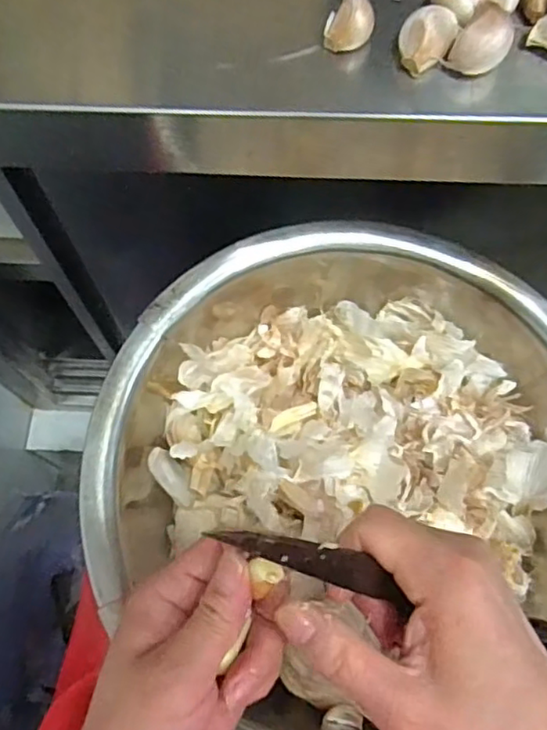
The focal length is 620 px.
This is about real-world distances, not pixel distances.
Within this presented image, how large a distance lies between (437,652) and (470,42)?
265mm

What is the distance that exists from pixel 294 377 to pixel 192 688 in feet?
0.732

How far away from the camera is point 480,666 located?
0.229 metres

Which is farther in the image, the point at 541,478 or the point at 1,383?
the point at 1,383

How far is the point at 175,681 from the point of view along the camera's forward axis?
0.792 ft

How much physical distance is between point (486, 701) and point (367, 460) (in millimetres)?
186

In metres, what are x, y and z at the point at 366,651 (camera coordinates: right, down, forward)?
(0.035, 0.108, 0.237)

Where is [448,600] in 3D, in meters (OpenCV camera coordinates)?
(0.065, 0.088, 0.234)

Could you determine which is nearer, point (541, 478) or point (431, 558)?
point (431, 558)

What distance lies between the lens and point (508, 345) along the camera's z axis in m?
0.430

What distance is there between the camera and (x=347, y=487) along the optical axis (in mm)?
396

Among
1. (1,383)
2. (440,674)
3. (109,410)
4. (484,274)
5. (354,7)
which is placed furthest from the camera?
(1,383)

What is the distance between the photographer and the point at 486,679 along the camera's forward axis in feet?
0.748

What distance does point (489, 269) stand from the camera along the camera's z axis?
1.325ft

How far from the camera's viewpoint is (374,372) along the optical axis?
1.390 feet

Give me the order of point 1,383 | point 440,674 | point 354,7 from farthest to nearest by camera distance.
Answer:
point 1,383 → point 354,7 → point 440,674

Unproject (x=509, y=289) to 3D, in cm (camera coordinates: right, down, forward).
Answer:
(15.1, -4.9, 40.2)

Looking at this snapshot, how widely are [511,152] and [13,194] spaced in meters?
0.376

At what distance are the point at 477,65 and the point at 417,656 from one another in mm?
263

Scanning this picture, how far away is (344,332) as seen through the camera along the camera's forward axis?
1.445 ft

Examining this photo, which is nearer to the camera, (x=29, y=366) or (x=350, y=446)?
(x=350, y=446)

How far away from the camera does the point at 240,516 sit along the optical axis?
384 millimetres

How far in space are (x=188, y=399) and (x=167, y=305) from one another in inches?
2.39
